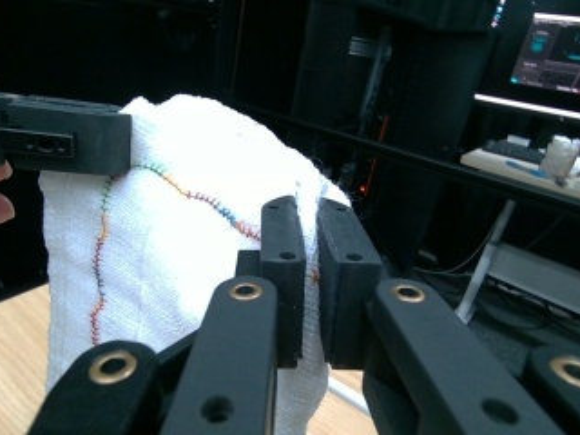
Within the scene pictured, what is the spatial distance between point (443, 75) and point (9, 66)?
4.863ft

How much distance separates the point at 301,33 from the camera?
1355mm

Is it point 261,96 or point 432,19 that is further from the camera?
point 432,19

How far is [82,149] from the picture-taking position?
140mm

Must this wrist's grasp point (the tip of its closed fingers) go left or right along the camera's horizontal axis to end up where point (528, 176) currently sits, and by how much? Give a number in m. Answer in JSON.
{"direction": "right", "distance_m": 0.623}

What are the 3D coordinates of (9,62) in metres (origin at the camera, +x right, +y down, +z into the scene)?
(-0.743, -0.411, 1.001)

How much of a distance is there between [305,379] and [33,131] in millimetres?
123

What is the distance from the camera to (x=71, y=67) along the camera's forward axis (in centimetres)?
111.5

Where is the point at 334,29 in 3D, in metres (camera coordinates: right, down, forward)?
(0.156, -0.665, 1.400)

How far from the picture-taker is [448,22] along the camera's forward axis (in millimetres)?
1716

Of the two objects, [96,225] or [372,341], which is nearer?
[372,341]

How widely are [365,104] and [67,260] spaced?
1.99 meters

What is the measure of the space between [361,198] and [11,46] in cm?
162.7

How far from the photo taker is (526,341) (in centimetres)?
164.8

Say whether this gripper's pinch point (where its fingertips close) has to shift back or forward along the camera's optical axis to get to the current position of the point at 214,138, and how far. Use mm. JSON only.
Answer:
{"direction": "forward", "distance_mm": 37}

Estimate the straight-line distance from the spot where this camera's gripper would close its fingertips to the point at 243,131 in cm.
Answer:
6.0

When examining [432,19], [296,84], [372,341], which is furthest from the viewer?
[432,19]

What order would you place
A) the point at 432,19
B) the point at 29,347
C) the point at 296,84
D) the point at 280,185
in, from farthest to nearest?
the point at 432,19, the point at 296,84, the point at 29,347, the point at 280,185

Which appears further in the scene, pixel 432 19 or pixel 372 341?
pixel 432 19

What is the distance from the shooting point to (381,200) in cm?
205.9

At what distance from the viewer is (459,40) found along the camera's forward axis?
4.932 ft

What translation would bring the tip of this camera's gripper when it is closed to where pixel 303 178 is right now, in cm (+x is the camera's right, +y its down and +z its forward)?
(0.0, -1.8, 0.2)

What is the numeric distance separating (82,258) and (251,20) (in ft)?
4.70

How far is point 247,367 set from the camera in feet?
0.17

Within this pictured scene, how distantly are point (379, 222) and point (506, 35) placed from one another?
97.1cm

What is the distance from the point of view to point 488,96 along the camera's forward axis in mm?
1476

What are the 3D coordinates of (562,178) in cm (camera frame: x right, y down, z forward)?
(72.7, -10.4, 108.0)
